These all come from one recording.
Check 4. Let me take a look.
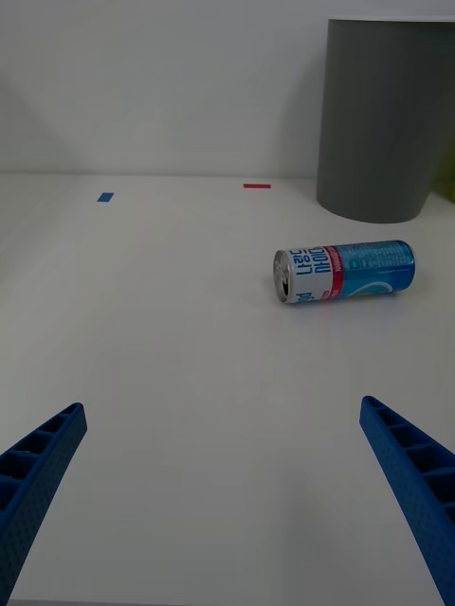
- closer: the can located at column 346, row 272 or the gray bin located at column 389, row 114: can
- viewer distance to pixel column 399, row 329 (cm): 34.5
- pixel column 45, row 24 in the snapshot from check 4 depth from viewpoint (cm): 52.7
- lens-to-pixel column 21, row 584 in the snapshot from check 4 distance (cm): 19.0
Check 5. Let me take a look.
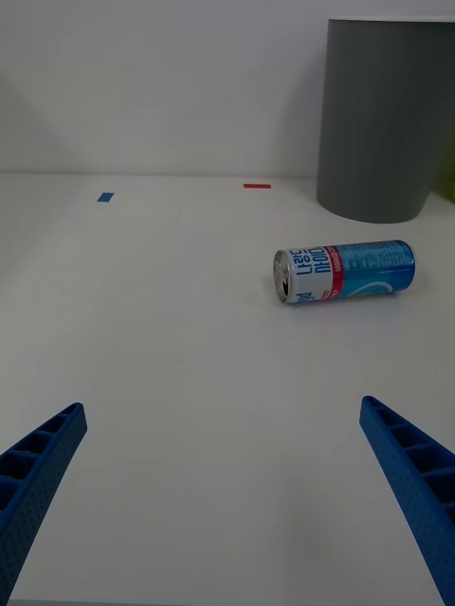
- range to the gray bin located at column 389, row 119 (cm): 43.0
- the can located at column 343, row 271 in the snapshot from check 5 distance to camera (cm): 34.9
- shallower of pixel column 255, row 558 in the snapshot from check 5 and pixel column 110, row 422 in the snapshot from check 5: pixel column 255, row 558 in the snapshot from check 5
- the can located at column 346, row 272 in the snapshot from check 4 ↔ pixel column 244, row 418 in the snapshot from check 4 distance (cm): 17.1
